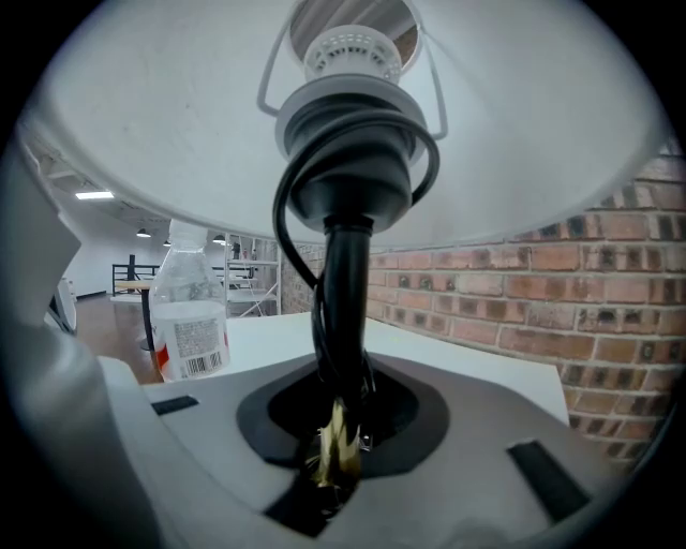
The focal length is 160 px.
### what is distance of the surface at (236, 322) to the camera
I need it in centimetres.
50 cm

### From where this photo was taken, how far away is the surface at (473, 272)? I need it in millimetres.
338 mm

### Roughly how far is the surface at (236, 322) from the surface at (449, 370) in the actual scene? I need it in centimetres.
64 cm

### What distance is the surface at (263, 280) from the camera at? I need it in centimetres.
281 cm

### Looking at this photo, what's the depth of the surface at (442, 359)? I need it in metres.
0.30 m

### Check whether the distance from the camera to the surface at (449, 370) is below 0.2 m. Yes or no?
no

